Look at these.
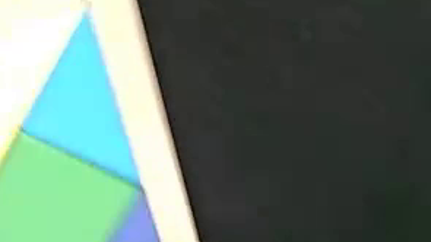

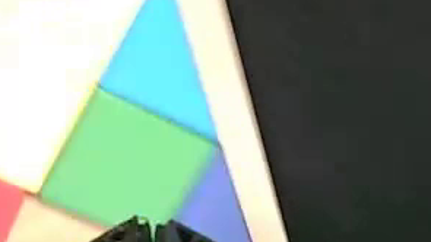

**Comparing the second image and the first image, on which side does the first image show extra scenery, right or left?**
right

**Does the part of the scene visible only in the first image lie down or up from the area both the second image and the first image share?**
up

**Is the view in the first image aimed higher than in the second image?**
yes

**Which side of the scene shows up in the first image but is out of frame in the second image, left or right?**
right

